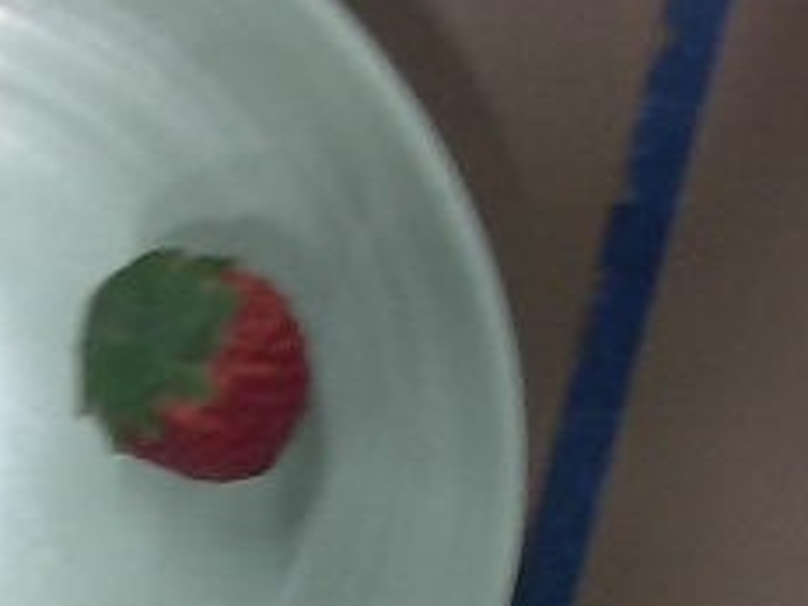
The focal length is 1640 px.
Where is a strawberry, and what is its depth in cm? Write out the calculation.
Location: (190, 345)
Edge pixels: (81, 340), (307, 390)
Size in pixels = sqrt((307 - 81)**2 + (390 - 340)**2) = 231 px
Actual size ~ 3.1 cm
Distance = focal length * actual size / size in pixels = 1640 * 3.1 / 231 = 22.0 cm
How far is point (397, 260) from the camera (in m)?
0.231
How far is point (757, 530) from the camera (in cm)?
26.5
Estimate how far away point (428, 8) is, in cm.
23.4
